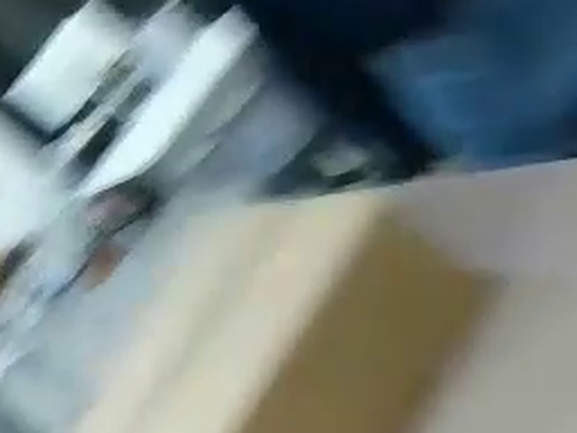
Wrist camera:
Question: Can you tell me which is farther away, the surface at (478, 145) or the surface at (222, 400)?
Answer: The surface at (478, 145) is further away.

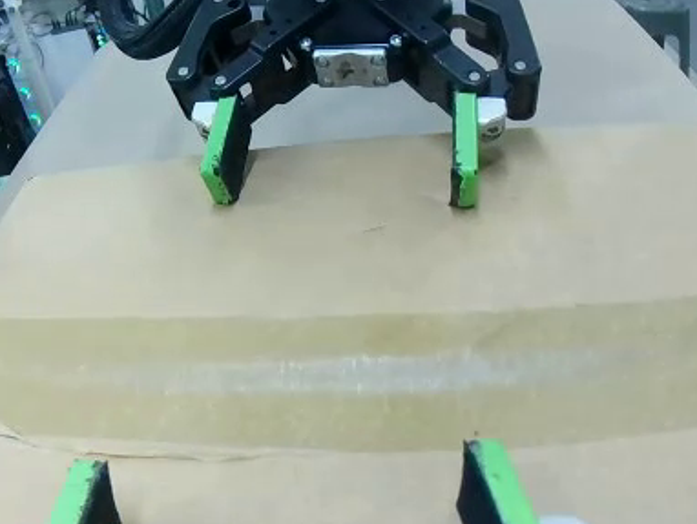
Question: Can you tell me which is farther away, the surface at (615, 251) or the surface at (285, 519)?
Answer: The surface at (615, 251) is further away.

